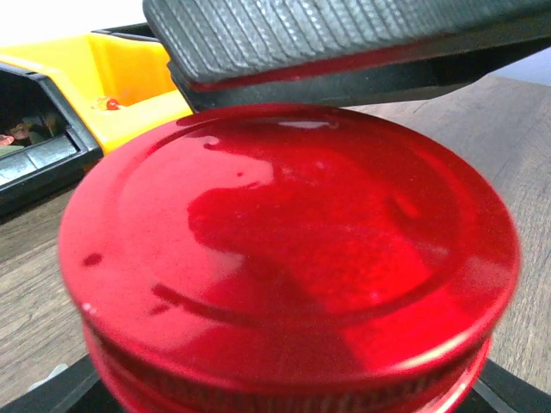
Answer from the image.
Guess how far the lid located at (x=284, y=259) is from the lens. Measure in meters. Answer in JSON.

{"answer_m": 0.044}

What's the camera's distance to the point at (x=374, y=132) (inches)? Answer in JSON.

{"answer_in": 2.6}

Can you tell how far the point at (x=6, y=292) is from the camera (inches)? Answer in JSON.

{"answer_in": 7.4}

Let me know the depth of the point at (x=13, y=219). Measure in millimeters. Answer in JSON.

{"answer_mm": 239}

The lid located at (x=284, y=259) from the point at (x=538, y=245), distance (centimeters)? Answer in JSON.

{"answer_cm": 24.8}

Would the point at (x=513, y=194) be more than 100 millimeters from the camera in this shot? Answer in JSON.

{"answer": true}

